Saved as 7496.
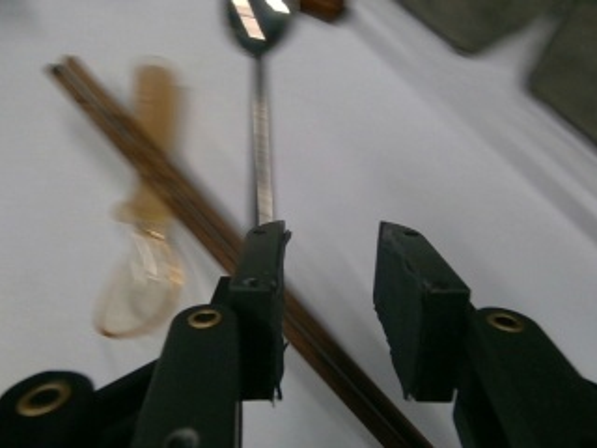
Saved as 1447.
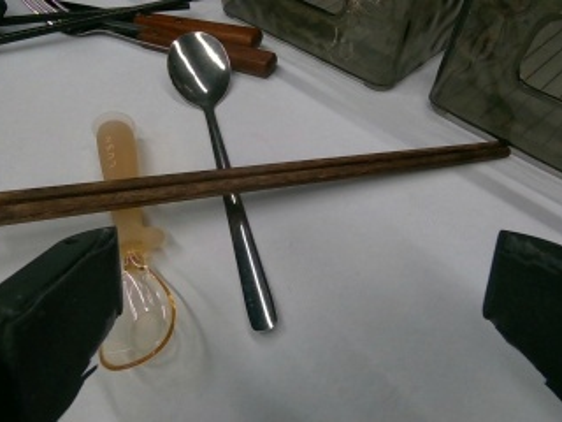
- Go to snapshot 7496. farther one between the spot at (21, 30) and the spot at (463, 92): the spot at (21, 30)
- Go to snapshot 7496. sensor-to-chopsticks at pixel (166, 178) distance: 16.9 cm
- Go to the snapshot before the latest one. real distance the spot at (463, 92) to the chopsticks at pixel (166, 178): 13.5 cm
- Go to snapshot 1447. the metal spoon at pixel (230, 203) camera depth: 16.9 cm
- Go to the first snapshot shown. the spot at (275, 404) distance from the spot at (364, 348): 3.4 cm
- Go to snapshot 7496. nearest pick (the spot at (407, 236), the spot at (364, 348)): the spot at (407, 236)
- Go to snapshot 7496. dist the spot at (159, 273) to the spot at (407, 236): 9.9 cm
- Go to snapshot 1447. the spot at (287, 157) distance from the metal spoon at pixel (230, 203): 3.9 cm
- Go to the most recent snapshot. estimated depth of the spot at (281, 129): 20.1 cm
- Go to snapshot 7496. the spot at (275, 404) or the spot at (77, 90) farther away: the spot at (77, 90)
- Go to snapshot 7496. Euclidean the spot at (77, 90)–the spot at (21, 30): 7.1 cm
